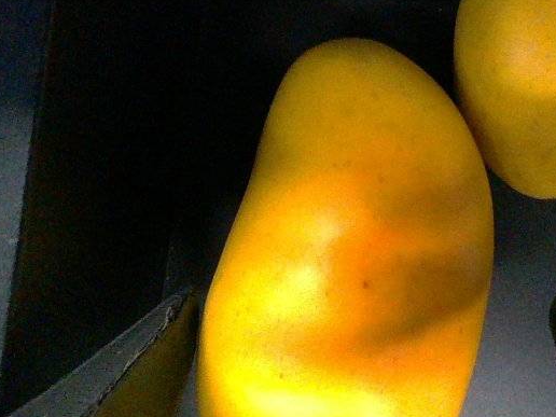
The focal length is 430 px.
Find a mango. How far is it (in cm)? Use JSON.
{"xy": [345, 224], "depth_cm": 7.7}
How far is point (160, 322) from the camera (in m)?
0.083
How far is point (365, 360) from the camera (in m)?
0.076
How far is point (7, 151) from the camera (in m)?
0.093
